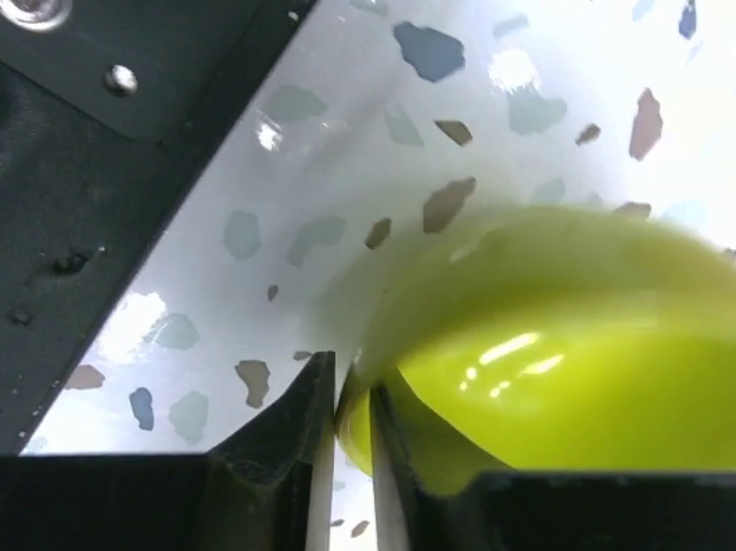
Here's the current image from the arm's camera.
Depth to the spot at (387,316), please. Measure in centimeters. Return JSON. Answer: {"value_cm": 16.2}
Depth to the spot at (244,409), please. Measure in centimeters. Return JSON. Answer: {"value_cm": 17.4}
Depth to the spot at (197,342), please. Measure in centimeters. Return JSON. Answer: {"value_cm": 15.7}
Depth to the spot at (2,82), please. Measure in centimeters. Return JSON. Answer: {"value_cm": 11.2}
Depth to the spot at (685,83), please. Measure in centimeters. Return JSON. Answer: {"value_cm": 17.6}
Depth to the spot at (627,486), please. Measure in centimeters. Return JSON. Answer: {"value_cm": 3.3}
